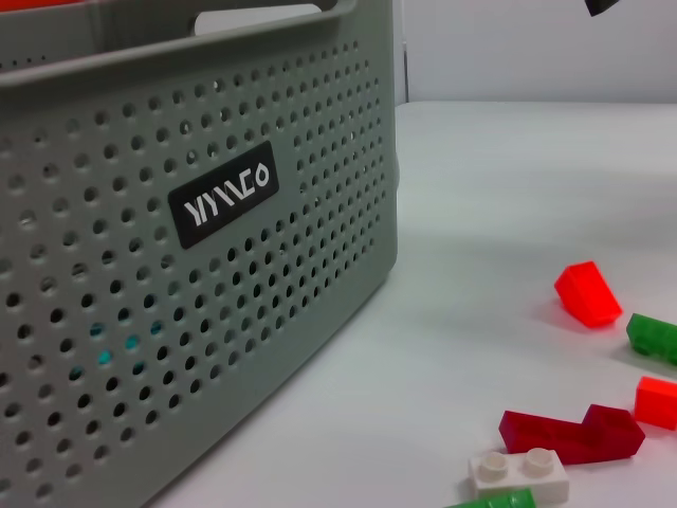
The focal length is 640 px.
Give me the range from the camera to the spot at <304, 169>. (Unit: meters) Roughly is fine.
0.28
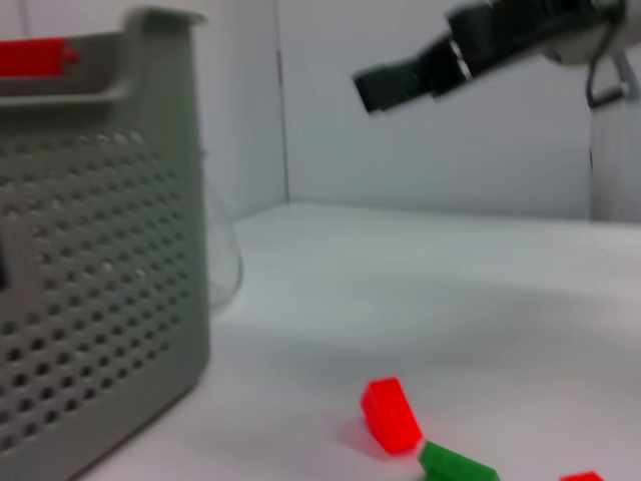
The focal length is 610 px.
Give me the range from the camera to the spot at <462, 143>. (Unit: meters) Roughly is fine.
0.77
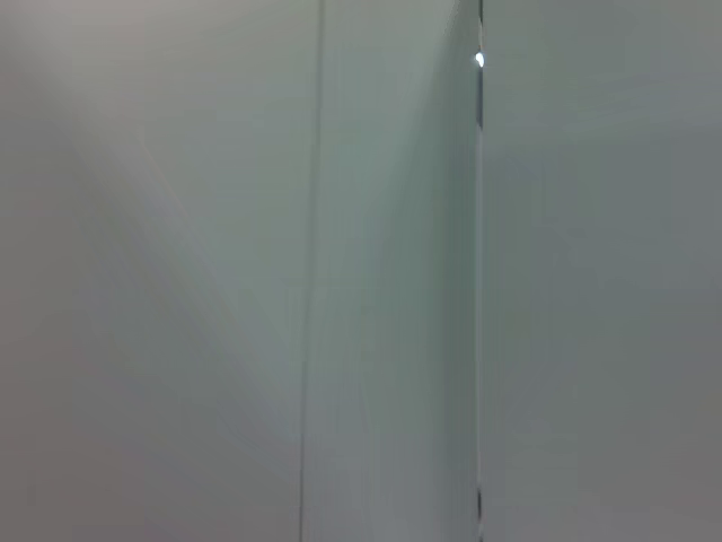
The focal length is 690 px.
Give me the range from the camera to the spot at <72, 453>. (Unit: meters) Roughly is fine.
0.43
